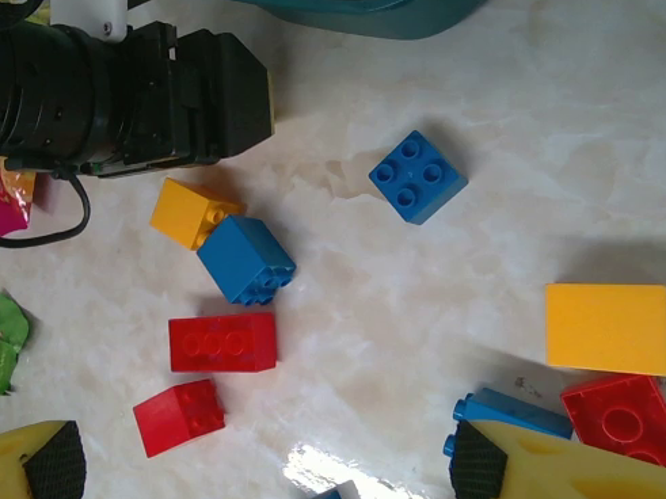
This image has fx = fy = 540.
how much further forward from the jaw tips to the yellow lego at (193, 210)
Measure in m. 0.217 m
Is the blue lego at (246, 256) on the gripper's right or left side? left
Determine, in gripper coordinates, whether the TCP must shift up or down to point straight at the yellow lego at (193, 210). down
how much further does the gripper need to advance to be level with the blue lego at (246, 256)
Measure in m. 0.185 m
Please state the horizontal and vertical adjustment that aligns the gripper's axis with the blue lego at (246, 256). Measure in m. left 0.010 m, down 0.056 m
